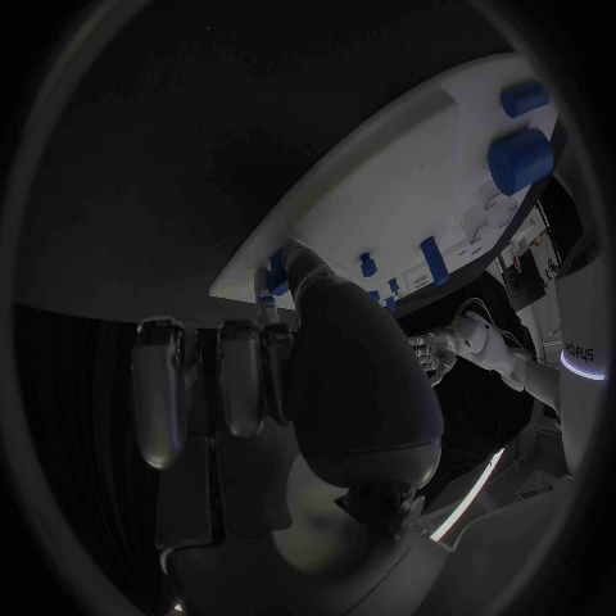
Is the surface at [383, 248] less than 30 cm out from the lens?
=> Yes
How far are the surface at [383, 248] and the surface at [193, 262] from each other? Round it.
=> They're about 16 cm apart.
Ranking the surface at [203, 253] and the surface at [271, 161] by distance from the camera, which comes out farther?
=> The more distant is the surface at [203, 253].
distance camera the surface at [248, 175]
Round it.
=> 8 cm, roughly.
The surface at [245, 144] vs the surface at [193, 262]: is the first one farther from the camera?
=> No
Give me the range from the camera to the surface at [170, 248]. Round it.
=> 10 cm, roughly.
